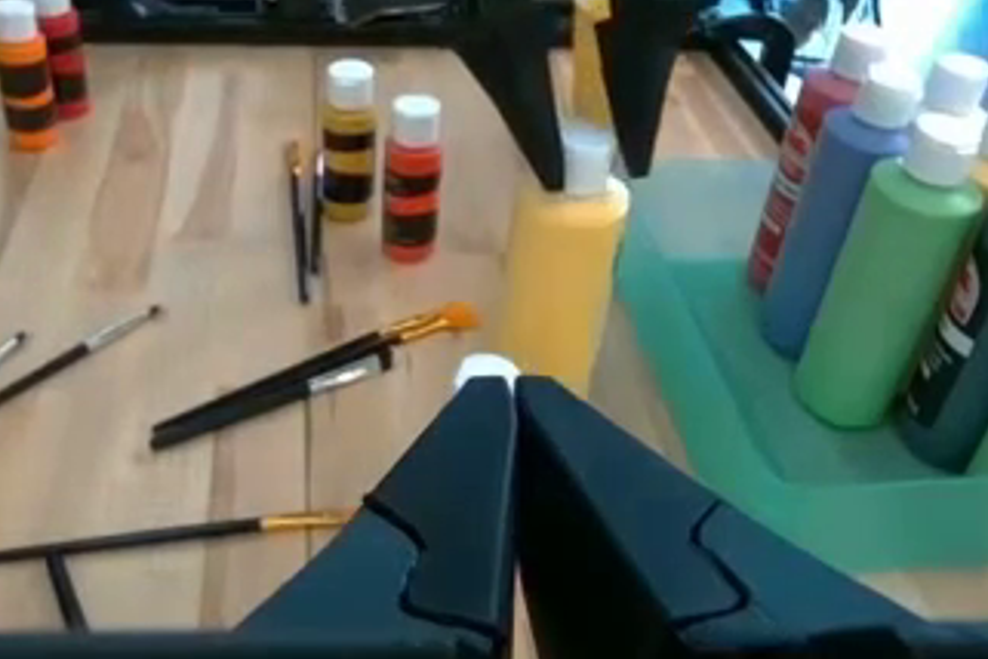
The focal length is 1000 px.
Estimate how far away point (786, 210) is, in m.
0.56
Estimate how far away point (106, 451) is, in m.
0.46
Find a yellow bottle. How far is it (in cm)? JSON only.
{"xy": [567, 229], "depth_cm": 41.0}
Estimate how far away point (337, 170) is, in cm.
60.9
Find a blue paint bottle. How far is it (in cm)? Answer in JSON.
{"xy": [860, 140], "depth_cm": 47.4}
